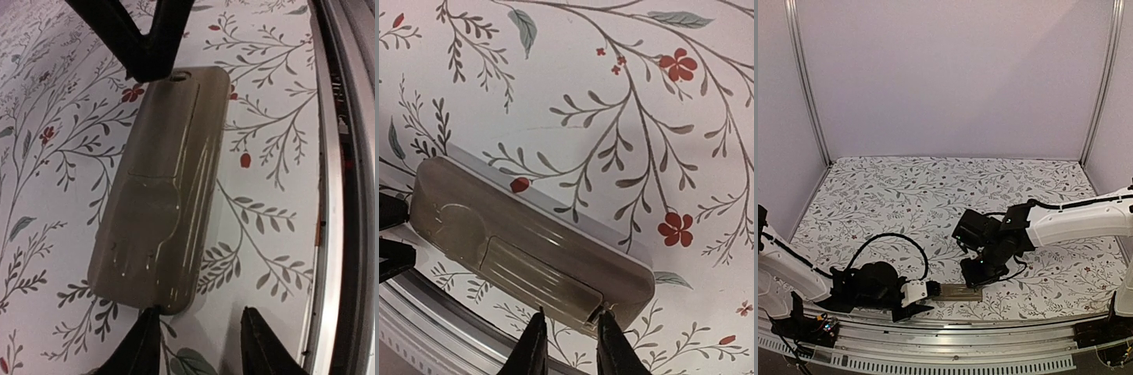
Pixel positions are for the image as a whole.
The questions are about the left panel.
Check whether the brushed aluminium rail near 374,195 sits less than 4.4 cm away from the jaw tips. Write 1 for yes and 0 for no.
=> 0
